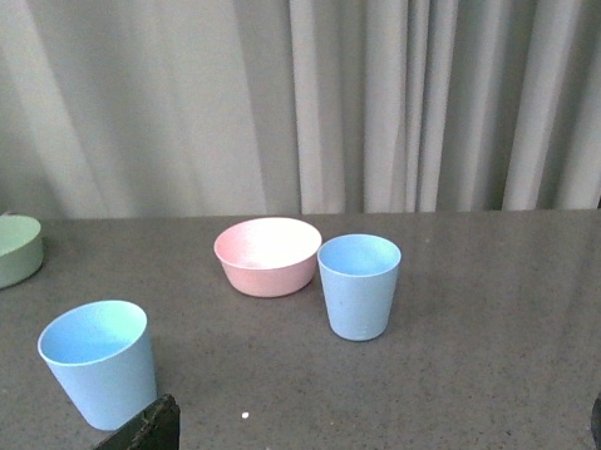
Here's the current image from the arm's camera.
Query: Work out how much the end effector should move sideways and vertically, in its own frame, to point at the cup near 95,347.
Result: 21.0 cm to the left and 17.1 cm down
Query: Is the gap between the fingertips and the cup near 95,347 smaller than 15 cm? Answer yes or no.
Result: No
